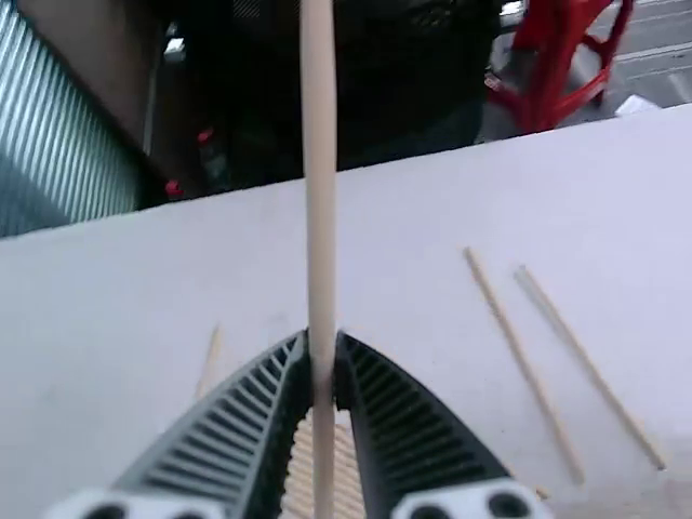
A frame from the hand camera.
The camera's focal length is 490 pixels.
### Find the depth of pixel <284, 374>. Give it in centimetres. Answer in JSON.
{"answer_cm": 11.2}

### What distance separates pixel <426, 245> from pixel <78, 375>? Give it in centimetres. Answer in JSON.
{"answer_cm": 29.0}

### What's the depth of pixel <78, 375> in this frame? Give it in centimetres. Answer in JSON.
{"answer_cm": 38.0}

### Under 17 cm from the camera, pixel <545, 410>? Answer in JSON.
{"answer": false}

